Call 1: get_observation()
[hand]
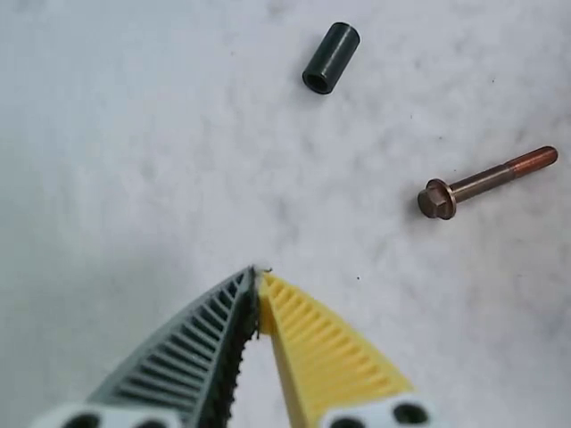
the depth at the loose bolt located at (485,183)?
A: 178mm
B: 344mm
A: 178mm
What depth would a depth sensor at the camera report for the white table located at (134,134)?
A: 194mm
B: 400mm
A: 194mm
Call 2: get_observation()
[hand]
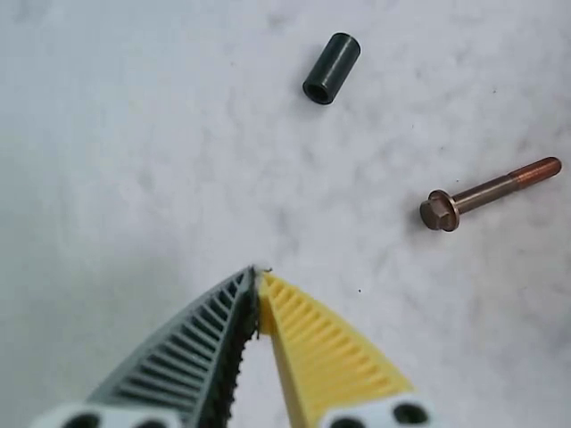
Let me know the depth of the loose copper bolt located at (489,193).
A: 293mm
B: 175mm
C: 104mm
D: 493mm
B: 175mm
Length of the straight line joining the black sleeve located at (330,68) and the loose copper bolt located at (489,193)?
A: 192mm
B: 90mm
B: 90mm
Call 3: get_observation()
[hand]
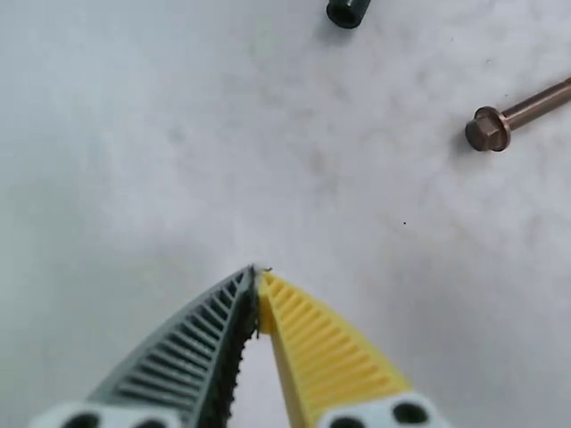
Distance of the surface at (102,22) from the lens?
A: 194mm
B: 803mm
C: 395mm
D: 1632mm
A: 194mm
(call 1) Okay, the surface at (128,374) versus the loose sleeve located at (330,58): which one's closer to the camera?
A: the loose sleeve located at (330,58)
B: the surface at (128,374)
B: the surface at (128,374)
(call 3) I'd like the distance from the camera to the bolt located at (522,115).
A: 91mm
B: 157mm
B: 157mm
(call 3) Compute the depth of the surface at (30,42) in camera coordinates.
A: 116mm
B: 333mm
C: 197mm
C: 197mm
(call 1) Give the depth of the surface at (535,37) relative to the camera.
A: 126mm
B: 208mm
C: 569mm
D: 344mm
B: 208mm
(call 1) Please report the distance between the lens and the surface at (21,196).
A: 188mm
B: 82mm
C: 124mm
A: 188mm
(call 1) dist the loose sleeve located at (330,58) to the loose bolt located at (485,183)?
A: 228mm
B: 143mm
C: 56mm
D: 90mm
D: 90mm
